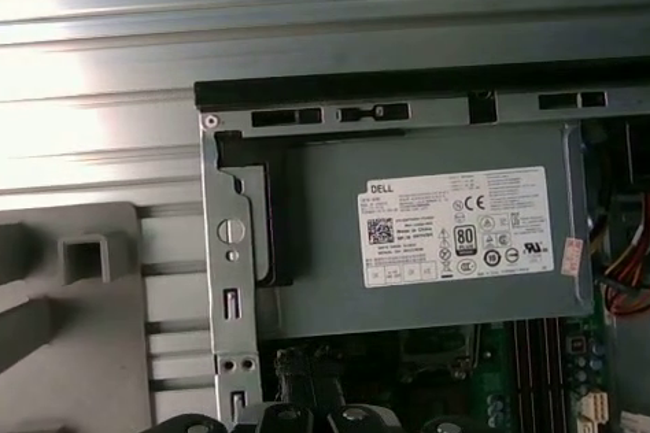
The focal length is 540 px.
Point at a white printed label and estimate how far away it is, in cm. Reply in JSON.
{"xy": [457, 226], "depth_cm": 21.7}
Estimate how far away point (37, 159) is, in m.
0.370
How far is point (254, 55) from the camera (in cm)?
37.3
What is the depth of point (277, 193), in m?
0.205
